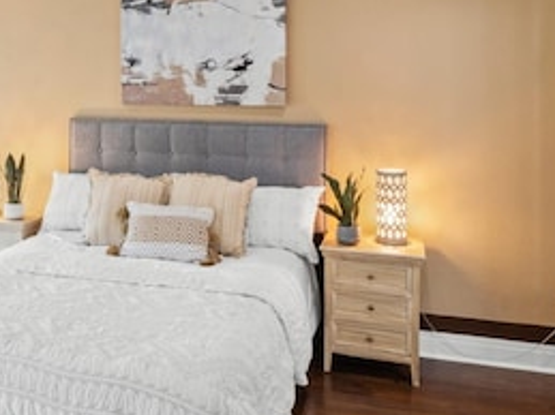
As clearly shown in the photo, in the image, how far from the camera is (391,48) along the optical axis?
4304 millimetres

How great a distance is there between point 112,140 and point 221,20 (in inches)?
38.7

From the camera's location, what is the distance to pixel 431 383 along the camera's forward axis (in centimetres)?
408

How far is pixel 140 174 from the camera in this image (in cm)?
454

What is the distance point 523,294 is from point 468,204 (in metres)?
0.53

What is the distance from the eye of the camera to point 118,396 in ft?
7.67

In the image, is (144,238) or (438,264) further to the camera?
(438,264)

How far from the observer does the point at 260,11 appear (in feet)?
14.3

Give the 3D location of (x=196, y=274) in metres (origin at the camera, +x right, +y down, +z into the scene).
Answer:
(-0.37, 0.29, 3.40)

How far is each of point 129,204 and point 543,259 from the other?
2.13 metres

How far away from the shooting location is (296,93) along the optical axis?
4.43 metres

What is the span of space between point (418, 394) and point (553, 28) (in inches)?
76.5

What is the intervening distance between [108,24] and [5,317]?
2475 mm

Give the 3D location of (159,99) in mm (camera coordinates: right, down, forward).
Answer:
(-716, -658, 4553)

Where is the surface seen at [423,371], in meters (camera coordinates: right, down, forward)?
(0.71, 0.83, 4.26)

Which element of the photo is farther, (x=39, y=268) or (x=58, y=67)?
(x=58, y=67)

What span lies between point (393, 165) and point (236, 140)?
0.87 m

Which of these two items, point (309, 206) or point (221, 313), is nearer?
point (221, 313)

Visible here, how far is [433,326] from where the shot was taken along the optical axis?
14.6 feet

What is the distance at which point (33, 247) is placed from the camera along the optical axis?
12.6ft

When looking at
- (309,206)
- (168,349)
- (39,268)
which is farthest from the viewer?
(309,206)

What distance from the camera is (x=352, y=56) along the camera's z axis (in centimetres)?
435

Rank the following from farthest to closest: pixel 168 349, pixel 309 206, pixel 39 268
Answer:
pixel 309 206
pixel 39 268
pixel 168 349
